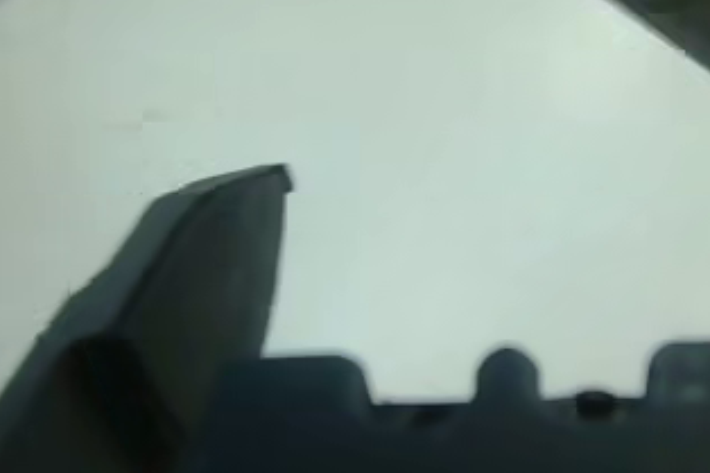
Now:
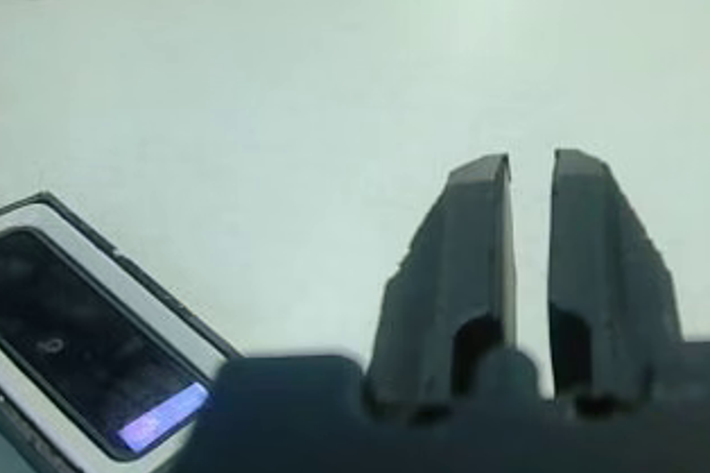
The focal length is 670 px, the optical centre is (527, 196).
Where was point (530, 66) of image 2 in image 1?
[597, 225]
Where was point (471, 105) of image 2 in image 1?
[527, 267]
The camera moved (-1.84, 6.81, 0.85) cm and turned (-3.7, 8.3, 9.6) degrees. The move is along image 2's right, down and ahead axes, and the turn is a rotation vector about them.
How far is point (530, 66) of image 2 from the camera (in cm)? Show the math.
Same point in image 1: (597, 225)
Lens distortion: small
Without the rotation = (597, 225) rotated by (3.7, -8.3, -9.6) degrees = (500, 178)
Parallax in y = 178 − 66 = 112 px
Pixels from centre = 178 − 196 = -18 px
Depth = (focal length × move down − pixels from centre × move ahead) / parallax = (670 × 6.81 − (-18) × 0.85) / 112 = (4562.7 − (-15.3)) / 112 = 4578 / 112 = 40.9 cm
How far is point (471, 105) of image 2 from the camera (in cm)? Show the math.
Same point in image 1: (527, 267)
Lens distortion: small
Without the rotation = (527, 267) rotated by (3.7, -8.3, -9.6) degrees = (438, 231)
Parallax in y = 231 − 105 = 126 px
Pixels from centre = 231 − 196 = 35 px
Depth = (focal length × move down − pixels from centre × move ahead) / parallax = (670 × 6.81 − 35 × 0.85) / 126 = (4562.7 − 29.75) / 126 = 4532.95 / 126 = 36.0 cm
